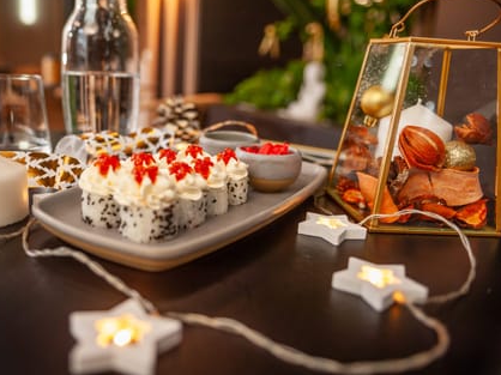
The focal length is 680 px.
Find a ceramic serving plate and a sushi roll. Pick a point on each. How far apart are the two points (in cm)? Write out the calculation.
Ceramic serving plate: at (183, 242), depth ≈ 51.8 cm
Sushi roll: at (145, 204), depth ≈ 52.4 cm
Gap across the image ≈ 4.1 cm
Depth gap = 52.4 - 51.8 = 0.6 cm
Distance = √(gap across the image² + depth gap²) = √(4.1² + 0.6²) = 4.1 cm
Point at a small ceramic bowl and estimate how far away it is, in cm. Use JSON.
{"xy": [271, 169], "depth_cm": 65.8}
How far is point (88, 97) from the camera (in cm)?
88.0
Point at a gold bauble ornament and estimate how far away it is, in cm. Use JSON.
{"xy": [375, 104], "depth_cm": 66.5}
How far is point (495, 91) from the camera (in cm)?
64.9
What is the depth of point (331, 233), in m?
0.59
